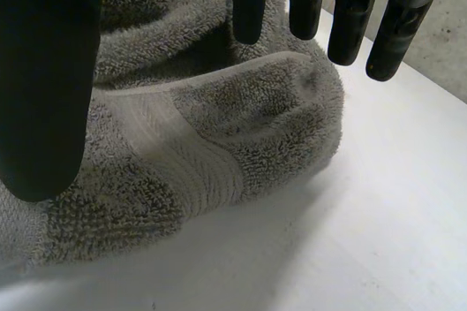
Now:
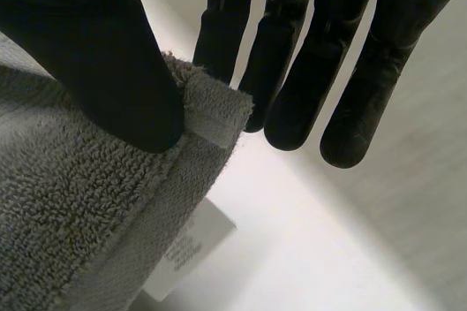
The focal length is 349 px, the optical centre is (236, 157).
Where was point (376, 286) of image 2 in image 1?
out of view
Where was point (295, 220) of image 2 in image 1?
out of view
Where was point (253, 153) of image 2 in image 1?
[428, 90]
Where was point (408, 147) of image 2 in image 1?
out of view
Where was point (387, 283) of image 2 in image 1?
out of view
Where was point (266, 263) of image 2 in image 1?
out of view
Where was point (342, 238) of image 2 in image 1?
out of view
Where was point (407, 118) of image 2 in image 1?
out of view
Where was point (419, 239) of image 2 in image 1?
out of view
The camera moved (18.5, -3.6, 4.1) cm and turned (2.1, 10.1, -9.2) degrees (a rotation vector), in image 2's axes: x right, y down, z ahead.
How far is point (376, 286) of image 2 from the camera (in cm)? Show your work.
In image 1: out of view, so can't triangulate
Depth ≈ 50.4 cm
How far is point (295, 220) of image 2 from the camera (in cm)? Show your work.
In image 1: out of view, so can't triangulate
Depth ≈ 48.6 cm
